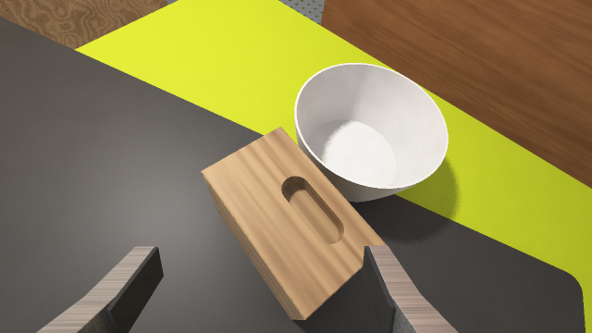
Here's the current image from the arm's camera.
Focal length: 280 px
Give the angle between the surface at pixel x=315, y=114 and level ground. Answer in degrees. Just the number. 74
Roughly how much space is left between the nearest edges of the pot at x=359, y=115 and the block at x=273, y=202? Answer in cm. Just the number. 0.9
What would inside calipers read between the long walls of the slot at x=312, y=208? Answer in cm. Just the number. 1.6
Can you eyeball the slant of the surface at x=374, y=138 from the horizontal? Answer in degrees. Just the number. 0
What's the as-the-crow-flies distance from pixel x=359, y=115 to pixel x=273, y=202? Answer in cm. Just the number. 15.3
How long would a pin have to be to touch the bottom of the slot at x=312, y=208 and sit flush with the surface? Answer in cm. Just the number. 1.1
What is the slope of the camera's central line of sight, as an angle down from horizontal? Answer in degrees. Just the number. 61
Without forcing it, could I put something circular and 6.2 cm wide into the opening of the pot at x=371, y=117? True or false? True
